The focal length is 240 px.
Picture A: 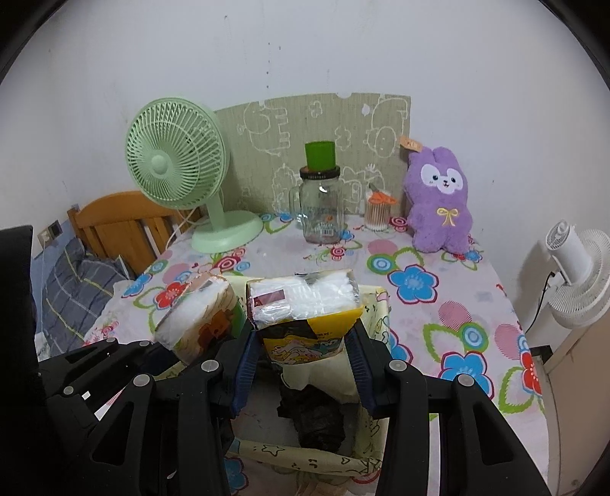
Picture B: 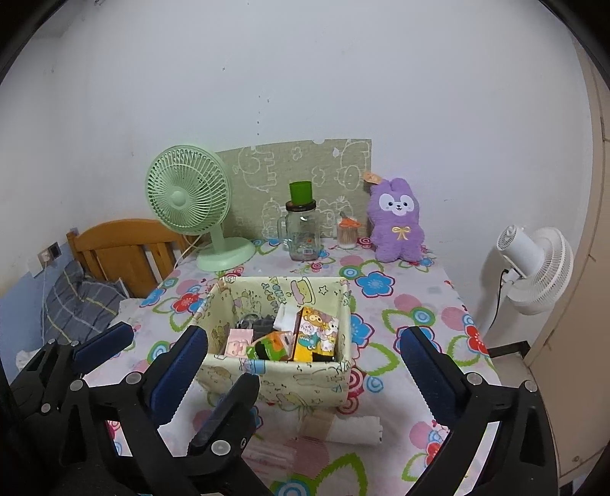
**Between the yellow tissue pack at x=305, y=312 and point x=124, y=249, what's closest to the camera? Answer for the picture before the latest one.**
The yellow tissue pack at x=305, y=312.

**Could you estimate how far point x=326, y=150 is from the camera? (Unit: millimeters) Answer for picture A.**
356 mm.

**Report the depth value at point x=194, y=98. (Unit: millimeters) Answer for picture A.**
436 mm.

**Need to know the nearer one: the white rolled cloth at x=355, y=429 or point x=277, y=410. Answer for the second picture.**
The white rolled cloth at x=355, y=429.

